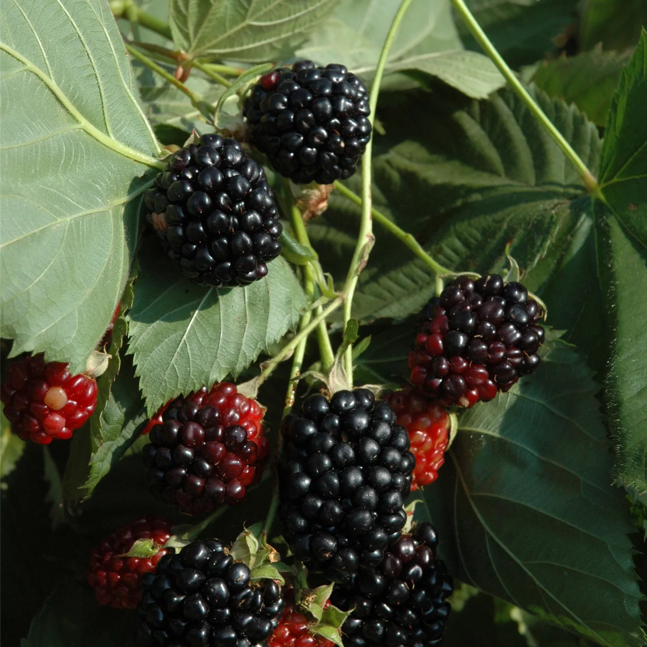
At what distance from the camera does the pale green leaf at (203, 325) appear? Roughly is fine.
18 cm
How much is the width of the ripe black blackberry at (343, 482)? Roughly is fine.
2 cm
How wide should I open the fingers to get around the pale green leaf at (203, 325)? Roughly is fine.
3 cm
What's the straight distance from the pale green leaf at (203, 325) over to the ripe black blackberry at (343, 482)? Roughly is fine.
4 cm
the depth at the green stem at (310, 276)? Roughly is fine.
19 cm
